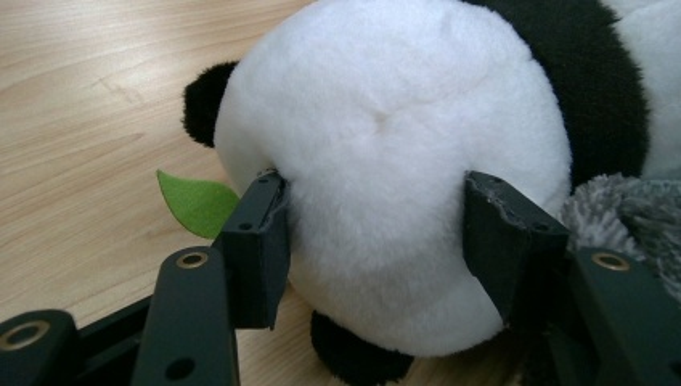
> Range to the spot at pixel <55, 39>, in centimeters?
21.0 centimeters
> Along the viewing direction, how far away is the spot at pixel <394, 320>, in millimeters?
97 millimeters
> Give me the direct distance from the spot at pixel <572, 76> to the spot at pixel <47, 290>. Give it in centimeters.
21.4 centimeters
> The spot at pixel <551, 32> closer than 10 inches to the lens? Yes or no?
Yes
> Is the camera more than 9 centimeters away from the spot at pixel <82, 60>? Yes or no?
Yes
